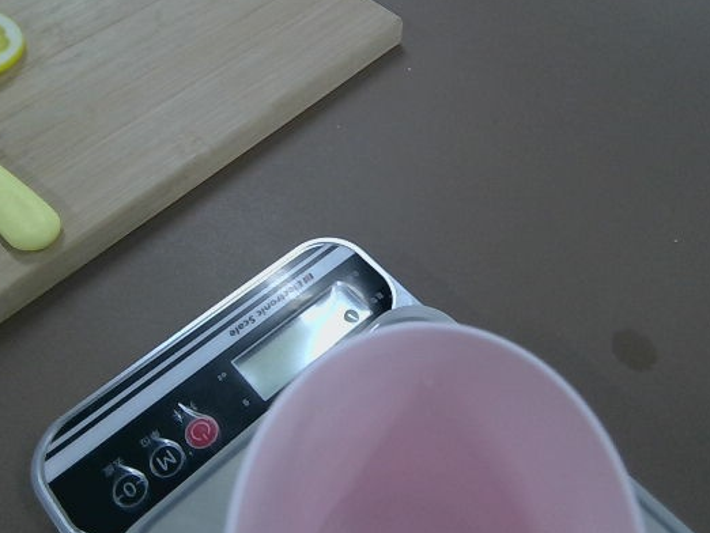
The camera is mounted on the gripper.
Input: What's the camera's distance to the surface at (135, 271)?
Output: approx. 28.4 centimeters
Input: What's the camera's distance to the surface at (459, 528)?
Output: approx. 18.2 centimeters
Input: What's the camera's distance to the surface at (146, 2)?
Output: approx. 35.8 centimeters
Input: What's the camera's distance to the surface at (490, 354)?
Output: approx. 14.2 centimeters
